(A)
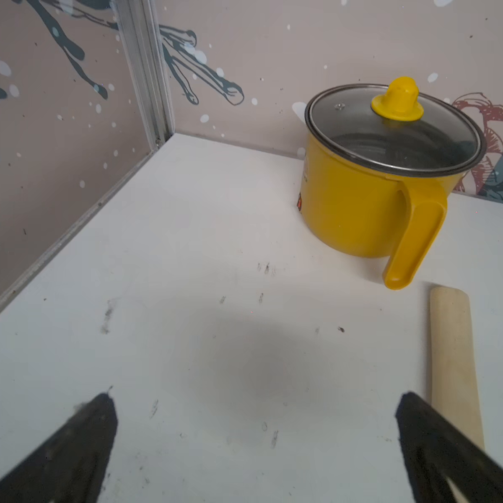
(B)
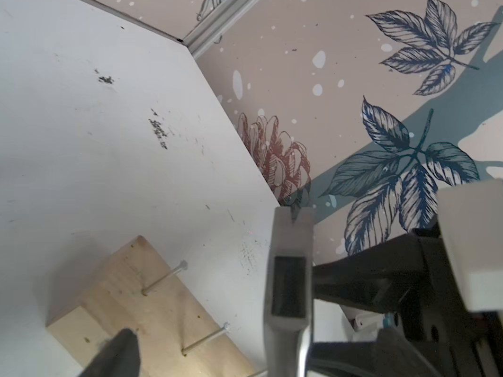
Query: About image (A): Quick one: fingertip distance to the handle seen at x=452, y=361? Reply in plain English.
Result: The handle seen at x=452, y=361 lies roughly 226 millimetres from the fingertips.
